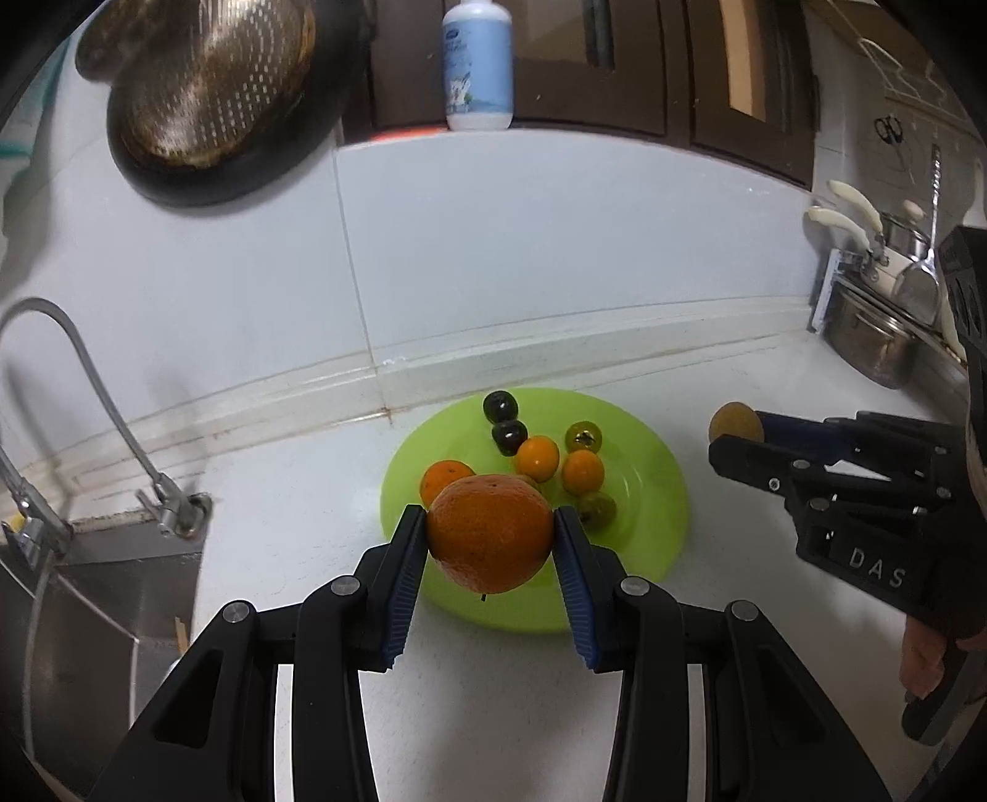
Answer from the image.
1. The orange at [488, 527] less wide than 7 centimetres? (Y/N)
Y
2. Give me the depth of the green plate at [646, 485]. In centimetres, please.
25.6 centimetres
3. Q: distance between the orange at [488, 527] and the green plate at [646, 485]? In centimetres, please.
19.6 centimetres
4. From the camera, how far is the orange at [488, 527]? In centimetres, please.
9.8 centimetres
